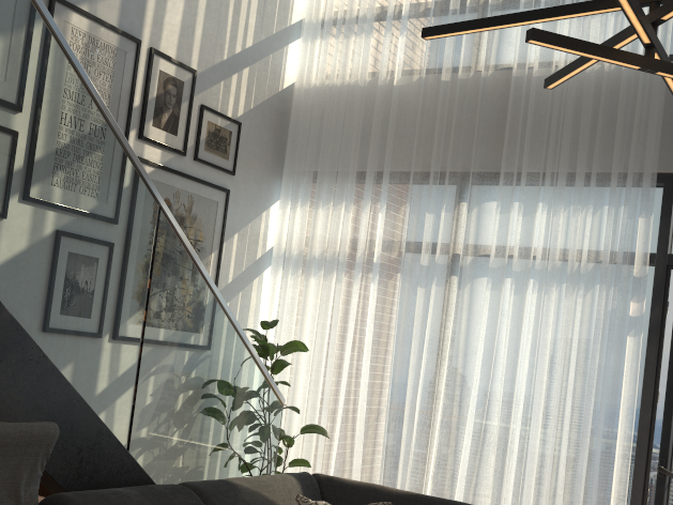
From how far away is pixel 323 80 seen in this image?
6187 millimetres

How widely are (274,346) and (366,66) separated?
1831 millimetres

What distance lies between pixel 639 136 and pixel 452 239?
1.16 metres

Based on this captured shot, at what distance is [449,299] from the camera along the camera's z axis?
18.6ft

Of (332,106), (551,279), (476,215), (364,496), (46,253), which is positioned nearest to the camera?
(46,253)

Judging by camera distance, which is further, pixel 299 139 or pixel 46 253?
pixel 299 139

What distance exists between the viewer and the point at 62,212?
3.04m

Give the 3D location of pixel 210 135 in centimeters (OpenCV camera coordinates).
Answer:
(-75, -69, 561)

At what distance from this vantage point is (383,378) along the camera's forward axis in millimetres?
5797

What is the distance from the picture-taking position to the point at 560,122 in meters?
5.42

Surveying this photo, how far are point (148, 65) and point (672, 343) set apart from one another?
325 cm

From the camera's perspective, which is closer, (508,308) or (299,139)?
(508,308)

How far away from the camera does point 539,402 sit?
206 inches

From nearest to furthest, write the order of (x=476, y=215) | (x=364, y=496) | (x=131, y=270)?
1. (x=131, y=270)
2. (x=364, y=496)
3. (x=476, y=215)

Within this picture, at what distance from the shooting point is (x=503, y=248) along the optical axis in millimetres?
5459

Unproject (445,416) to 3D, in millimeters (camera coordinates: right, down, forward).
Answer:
(619, 936, 5416)

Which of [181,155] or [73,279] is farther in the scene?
[181,155]

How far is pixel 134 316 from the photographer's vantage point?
337cm

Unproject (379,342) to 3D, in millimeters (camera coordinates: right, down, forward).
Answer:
(257, 546, 5738)

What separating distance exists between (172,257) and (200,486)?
0.86 meters

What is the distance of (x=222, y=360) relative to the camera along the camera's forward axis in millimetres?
3861

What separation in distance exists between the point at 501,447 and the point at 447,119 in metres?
2.00

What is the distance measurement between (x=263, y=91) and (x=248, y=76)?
7.4 inches
